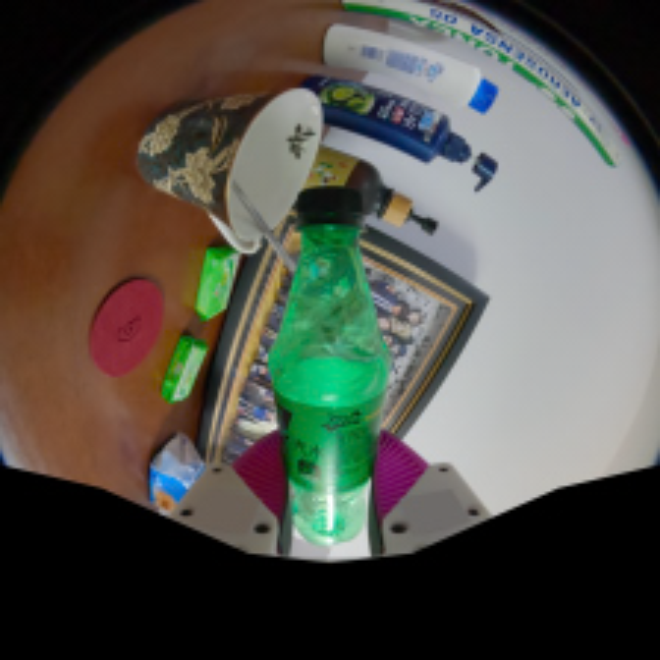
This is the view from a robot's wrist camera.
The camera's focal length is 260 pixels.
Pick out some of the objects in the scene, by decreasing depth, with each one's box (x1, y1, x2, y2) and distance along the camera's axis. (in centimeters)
1. framed group photo: [197, 218, 489, 463]; 38.1 cm
2. blue and white packet: [150, 433, 206, 516]; 28.6 cm
3. green small packet: [162, 336, 209, 404]; 26.7 cm
4. green small packet: [194, 248, 239, 321]; 25.1 cm
5. brown pump bottle: [303, 144, 439, 236]; 22.1 cm
6. red round coaster: [88, 280, 165, 377]; 16.3 cm
7. floral mug: [138, 88, 321, 253]; 13.6 cm

